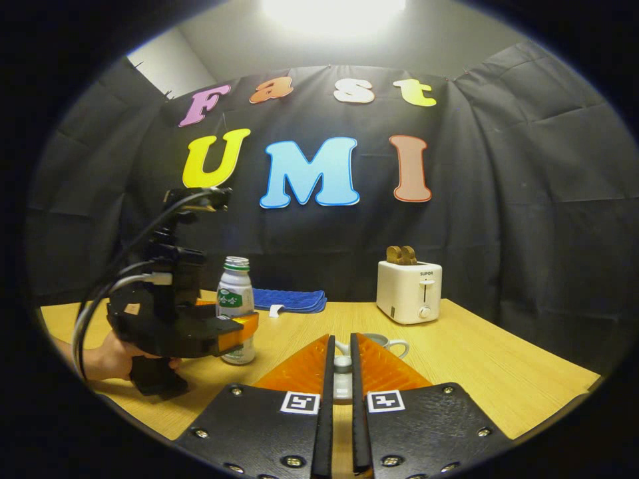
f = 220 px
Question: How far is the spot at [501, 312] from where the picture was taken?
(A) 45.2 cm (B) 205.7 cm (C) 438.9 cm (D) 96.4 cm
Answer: A

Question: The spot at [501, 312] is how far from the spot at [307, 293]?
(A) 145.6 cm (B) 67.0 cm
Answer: B

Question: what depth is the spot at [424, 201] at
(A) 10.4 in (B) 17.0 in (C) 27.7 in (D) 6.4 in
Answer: C

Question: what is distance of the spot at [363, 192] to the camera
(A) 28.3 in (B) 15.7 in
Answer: A

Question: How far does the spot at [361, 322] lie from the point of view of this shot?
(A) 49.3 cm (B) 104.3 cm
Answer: A

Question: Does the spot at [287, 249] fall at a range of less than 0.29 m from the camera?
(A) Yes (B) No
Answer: B

